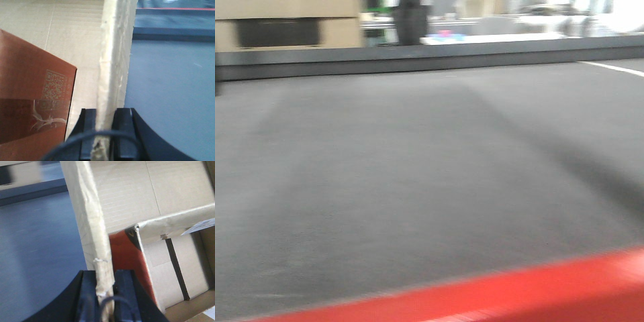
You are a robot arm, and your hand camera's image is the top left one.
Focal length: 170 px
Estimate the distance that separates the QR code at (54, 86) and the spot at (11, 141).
8.1 centimeters

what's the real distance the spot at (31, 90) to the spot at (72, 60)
12.4 centimeters

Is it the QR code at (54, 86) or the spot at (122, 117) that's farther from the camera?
the QR code at (54, 86)

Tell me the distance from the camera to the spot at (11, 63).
14.5 centimeters

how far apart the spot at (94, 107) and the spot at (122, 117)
18.0 centimeters

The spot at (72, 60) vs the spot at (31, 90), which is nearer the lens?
the spot at (31, 90)

